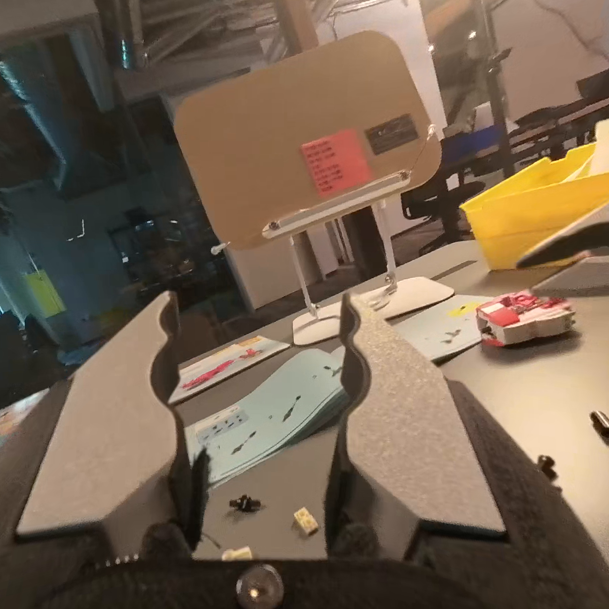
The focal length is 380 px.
The distance between the camera and the small black peg at [602, 422] comes out to 224 mm.
The grey table at [593, 370] lies at roughly 283 mm from the camera.
The distance between the lens and the red-and-white brick model at [521, 316] is 346 mm.
Measured point to point, the small black peg at [602, 422] and the spot at [504, 172] are 848 mm apart.
